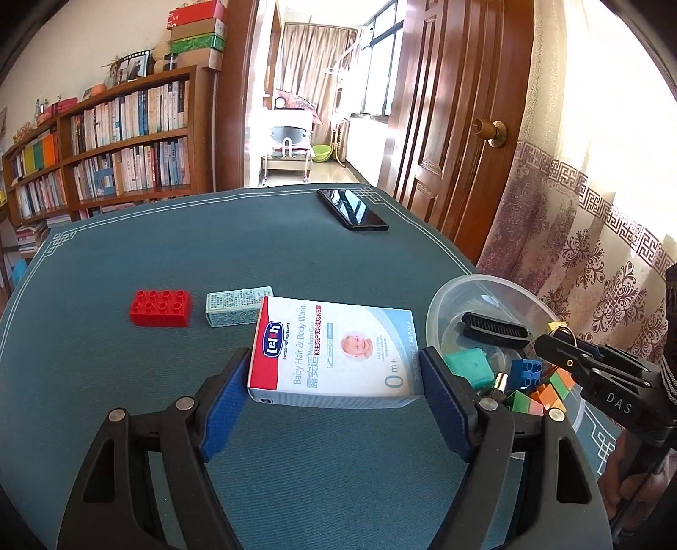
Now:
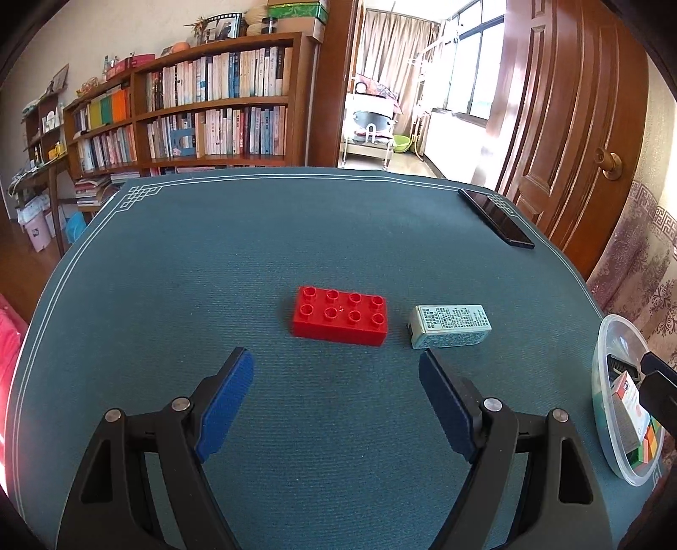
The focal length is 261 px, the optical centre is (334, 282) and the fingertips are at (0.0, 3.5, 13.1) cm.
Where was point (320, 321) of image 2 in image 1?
[143, 312]
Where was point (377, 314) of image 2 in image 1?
[176, 303]
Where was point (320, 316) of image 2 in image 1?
[143, 309]
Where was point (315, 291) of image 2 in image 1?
[145, 292]
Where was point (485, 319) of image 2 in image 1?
[267, 297]
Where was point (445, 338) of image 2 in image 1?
[231, 316]
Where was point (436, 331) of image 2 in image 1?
[217, 310]
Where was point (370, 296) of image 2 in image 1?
[178, 292]
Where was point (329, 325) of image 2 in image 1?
[148, 315]
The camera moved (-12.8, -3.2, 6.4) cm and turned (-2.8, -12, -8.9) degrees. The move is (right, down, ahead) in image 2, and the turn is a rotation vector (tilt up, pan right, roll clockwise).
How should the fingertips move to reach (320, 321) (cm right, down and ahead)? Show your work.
Match in image 1: (143, 312)
Lens distortion: too large to triangulate
Estimated depth ~ 16.7 cm
Right of the camera = (x - centre x) * depth / focal length = (320 - 334) * 16.7 / 261 = -0.9 cm
Down from the camera = (y - centre y) * depth / focal length = (321 - 282) * 16.7 / 261 = 2.5 cm
Offset = (right, down, depth) - fingertips = (-0.9, 2.5, 16.7) - (0.0, 3.5, 13.1) = (-0.9, -1.0, 3.6) cm
Would closing now pinch that exact spot? no
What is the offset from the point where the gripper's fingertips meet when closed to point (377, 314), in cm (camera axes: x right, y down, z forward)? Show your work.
Match in image 1: (176, 303)
Lens distortion: too large to triangulate
Estimated depth ~ 17.2 cm
Right of the camera = (x - centre x) * depth / focal length = (377 - 334) * 17.2 / 261 = 2.8 cm
Down from the camera = (y - centre y) * depth / focal length = (314 - 282) * 17.2 / 261 = 2.1 cm
Offset = (right, down, depth) - fingertips = (2.8, 2.1, 17.2) - (0.0, 3.5, 13.1) = (2.8, -1.4, 4.1) cm
Would closing now pinch that exact spot? no
